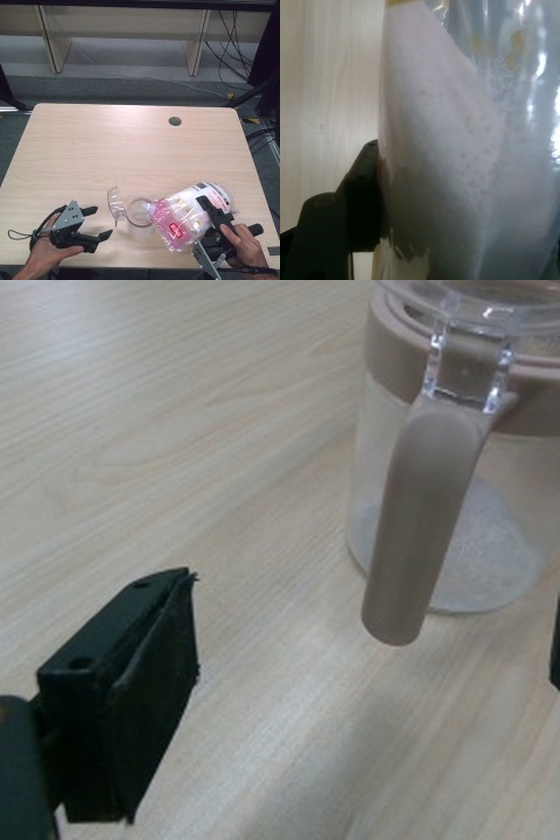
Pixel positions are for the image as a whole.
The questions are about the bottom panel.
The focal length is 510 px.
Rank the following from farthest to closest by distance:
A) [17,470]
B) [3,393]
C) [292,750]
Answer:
[3,393] → [17,470] → [292,750]

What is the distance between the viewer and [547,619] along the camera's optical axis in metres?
0.173

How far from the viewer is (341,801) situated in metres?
0.135

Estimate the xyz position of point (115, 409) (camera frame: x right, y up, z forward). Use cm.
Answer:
(-8.4, 7.7, 27.1)

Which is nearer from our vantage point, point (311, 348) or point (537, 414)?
point (537, 414)

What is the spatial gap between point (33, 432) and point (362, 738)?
21.2cm

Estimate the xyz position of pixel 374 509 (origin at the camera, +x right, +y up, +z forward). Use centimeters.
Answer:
(3.1, 1.6, 16.4)

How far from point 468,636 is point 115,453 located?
176mm

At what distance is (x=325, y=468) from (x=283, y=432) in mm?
34

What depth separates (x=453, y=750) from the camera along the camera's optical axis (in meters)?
0.143

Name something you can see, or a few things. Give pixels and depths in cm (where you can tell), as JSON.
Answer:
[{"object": "jar", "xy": [477, 491]}, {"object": "pinkish handle", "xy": [418, 519], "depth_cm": 11.2}]

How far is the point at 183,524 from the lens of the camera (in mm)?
211

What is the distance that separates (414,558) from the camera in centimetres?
12.0

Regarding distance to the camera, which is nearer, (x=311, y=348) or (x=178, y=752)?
(x=178, y=752)

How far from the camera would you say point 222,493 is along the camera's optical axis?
22.4cm

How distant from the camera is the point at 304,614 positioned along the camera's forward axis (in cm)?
17.8

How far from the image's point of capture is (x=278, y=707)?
0.507 ft

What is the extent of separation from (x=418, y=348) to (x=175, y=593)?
0.083m
